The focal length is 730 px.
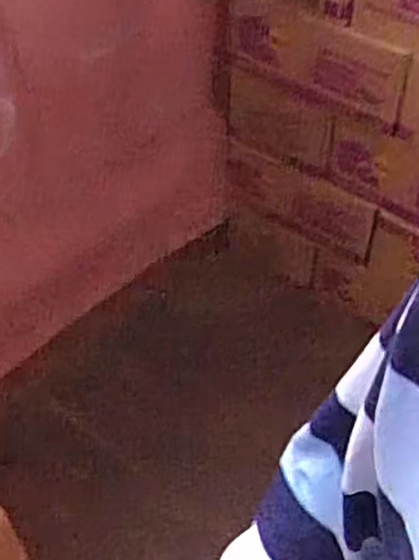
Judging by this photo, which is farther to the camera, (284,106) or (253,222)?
(253,222)

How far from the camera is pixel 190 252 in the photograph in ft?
6.26

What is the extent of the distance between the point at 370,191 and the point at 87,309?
749 mm

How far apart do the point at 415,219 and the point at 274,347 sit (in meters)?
0.52

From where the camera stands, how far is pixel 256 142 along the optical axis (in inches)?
67.38

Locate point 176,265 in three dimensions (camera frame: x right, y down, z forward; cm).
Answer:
(-8.5, -3.6, 191.4)

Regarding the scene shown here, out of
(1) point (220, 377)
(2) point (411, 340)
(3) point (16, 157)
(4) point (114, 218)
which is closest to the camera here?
(2) point (411, 340)

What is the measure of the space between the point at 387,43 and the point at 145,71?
0.55 m

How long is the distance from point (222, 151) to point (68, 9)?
0.50m

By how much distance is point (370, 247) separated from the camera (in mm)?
1836

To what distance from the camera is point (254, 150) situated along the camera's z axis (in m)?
1.73

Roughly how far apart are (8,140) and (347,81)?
707 mm

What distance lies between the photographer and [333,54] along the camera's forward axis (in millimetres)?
1542

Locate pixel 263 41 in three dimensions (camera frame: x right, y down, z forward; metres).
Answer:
(0.123, -0.533, 1.675)

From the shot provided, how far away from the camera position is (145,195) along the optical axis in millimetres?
1827

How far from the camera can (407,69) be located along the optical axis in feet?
5.02

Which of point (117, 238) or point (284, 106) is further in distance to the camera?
point (117, 238)

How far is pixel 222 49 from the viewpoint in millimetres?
1687

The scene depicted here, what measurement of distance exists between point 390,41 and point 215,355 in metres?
0.92

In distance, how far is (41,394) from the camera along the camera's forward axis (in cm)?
176.9

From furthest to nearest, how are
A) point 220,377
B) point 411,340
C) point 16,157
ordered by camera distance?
point 220,377 → point 16,157 → point 411,340

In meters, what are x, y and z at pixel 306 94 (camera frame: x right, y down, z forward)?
(0.209, -0.396, 1.588)
